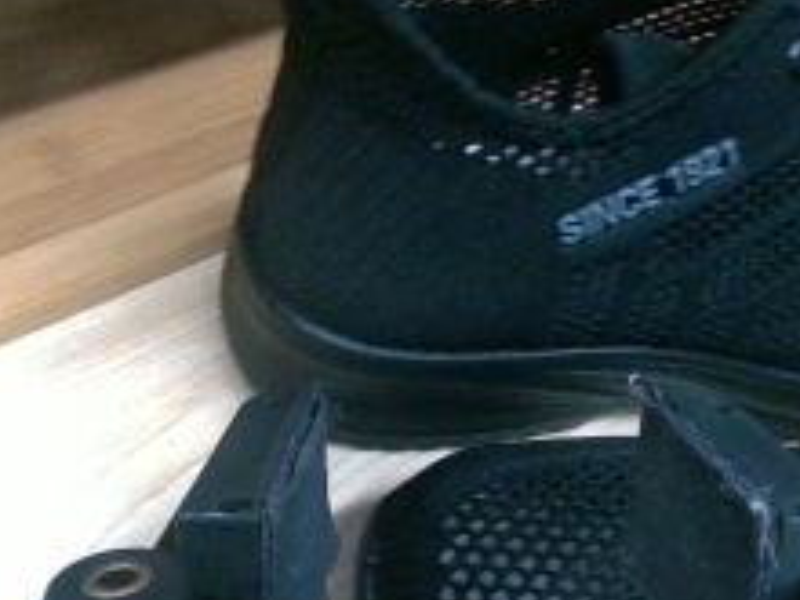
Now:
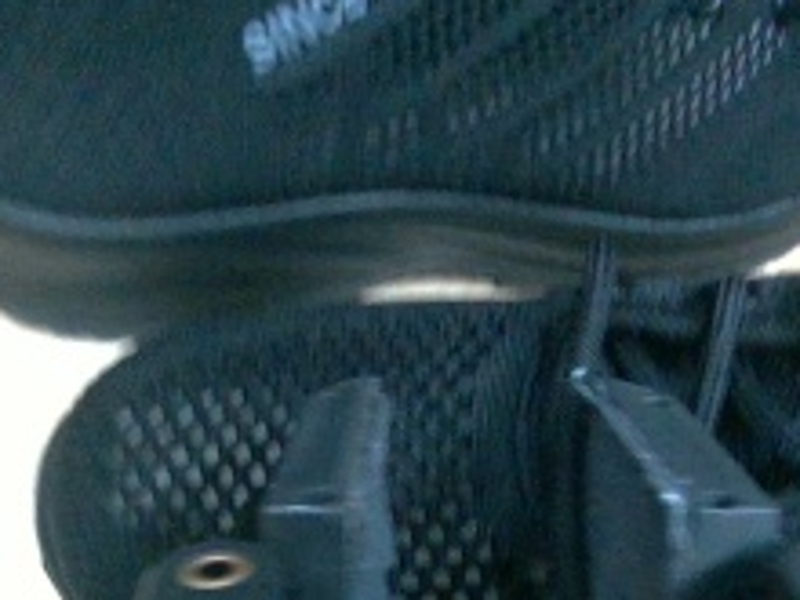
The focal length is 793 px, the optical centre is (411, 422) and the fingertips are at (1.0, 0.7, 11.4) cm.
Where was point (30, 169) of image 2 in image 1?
[358, 306]
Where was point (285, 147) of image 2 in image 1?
[569, 306]
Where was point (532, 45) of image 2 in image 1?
[784, 235]
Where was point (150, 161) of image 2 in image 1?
[456, 309]
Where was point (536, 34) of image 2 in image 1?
[788, 227]
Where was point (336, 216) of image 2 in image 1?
[591, 363]
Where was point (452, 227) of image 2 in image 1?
[681, 379]
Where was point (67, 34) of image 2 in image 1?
[421, 210]
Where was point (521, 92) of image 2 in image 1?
[767, 274]
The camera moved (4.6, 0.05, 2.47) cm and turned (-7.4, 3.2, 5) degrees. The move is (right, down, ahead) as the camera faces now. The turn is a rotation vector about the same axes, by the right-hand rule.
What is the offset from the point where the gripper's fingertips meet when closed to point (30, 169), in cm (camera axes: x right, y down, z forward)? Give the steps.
Match in image 1: (358, 306)
Lens distortion: small
Without the rotation = (358, 306) rotated by (7.4, -3.2, -5) degrees = (296, 205)
Shift in x = 296 - 30 = 266 px
Pixels from centre = 296 - 411 = -115 px
Depth = (focal length · move right - pixels from centre · move ahead) / shift = (793 · 4.6 - (-115) · 2.47) / 266 = (3647.8 - (-284.05)) / 266 = 3931.85 / 266 = 14.8 cm
Right of the camera = (x - centre x) · depth / focal length = (30 - 411) · 14.8 / 793 = -7.1 cm
Down from the camera = (y - centre y) · depth / focal length = (169 - 422) · 14.8 / 793 = -4.7 cm
Offset = (right, down, depth) - fingertips = (-7.1, -4.7, 14.8) - (1.0, 0.7, 11.4) = (-8.1, -5.4, 3.4) cm
Between the fingers? no
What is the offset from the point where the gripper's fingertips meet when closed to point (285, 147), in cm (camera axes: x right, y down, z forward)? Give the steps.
Match in image 1: (569, 306)
Lens distortion: small
Without the rotation = (569, 306) rotated by (7.4, -3.2, -5) degrees = (512, 189)
Shift in x = 512 - 285 = 227 px
Pixels from centre = 512 - 411 = 101 px
Depth = (focal length · move right - pixels from centre · move ahead) / shift = (793 · 4.6 - 101 · 2.47) / 227 = (3647.8 - 249.47) / 227 = 3398.33 / 227 = 15.0 cm
Right of the camera = (x - centre x) · depth / focal length = (285 - 411) · 15.0 / 793 = -2.4 cm
Down from the camera = (y - centre y) · depth / focal length = (147 - 422) · 15.0 / 793 = -5.2 cm
Offset = (right, down, depth) - fingertips = (-2.4, -5.2, 15.0) - (1.0, 0.7, 11.4) = (-3.4, -5.9, 3.6) cm
Between the fingers? no
